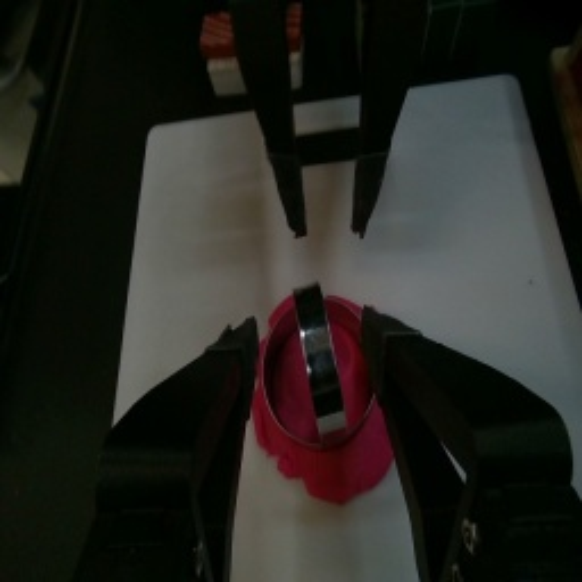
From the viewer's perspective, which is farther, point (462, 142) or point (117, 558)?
point (462, 142)

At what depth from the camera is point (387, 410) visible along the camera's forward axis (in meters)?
0.121

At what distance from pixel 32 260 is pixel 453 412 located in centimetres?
28.3

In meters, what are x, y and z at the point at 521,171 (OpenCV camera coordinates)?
(0.146, -0.057, 0.223)

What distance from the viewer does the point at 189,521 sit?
0.070 meters

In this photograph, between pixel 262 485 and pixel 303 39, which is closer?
pixel 262 485

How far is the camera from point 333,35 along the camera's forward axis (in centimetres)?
28.1

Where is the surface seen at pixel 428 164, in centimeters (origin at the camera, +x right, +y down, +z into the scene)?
(9.1, -6.2, 23.4)

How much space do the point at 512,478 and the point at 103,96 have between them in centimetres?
33.4

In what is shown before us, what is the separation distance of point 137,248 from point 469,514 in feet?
0.745

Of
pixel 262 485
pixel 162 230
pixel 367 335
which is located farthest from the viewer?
pixel 162 230

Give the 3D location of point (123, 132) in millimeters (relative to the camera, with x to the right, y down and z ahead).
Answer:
(-131, -93, 277)

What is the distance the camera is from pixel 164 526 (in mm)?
69

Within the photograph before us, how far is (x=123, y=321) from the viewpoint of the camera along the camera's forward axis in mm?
229

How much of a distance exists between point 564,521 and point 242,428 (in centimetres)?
8.6

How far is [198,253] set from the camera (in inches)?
9.27

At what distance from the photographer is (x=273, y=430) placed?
195 mm

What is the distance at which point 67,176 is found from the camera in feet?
0.891

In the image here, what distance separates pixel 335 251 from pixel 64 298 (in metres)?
0.183

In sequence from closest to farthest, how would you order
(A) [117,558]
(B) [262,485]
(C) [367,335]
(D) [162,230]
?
(A) [117,558] < (C) [367,335] < (B) [262,485] < (D) [162,230]

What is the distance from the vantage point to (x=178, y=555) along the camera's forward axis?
0.066m

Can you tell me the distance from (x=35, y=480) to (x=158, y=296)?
105 millimetres

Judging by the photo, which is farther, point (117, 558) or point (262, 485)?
point (262, 485)
